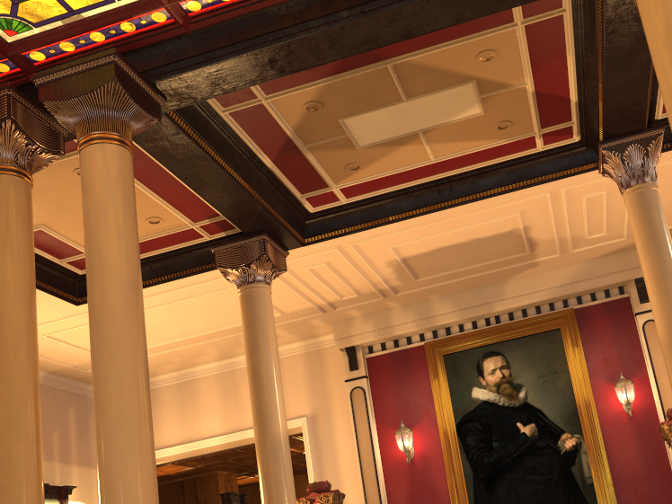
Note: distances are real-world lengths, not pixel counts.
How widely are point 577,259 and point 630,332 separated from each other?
1473mm

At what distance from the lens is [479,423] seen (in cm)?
1222

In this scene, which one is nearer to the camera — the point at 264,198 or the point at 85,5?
the point at 85,5

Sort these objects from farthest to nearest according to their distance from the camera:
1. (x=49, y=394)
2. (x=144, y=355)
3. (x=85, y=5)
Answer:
1. (x=49, y=394)
2. (x=85, y=5)
3. (x=144, y=355)

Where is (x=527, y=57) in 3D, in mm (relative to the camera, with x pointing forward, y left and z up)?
(6955, -1659, 1694)

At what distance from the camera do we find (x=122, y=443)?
5011mm

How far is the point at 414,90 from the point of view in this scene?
23.8 ft

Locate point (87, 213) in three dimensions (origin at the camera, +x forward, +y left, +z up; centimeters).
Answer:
(569, 167, 24)

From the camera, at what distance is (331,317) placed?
13010 mm

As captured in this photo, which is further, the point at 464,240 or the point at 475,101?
the point at 464,240

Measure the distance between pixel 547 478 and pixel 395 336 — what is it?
11.3 ft

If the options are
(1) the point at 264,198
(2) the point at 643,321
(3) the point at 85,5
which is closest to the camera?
(3) the point at 85,5

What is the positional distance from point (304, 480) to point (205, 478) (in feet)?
10.6

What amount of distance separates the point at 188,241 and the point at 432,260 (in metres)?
3.61

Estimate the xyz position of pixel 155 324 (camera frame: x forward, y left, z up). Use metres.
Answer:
(12.21, 2.67, -1.12)

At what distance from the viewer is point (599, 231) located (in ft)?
36.5

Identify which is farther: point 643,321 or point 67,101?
point 643,321

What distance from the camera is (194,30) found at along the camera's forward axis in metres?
6.14

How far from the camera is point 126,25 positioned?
6110 millimetres

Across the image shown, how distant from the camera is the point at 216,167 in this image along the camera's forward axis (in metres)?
7.45

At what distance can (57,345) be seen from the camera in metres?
12.4

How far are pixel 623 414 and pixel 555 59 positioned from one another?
6.66 metres

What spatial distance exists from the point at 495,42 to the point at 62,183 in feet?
13.9
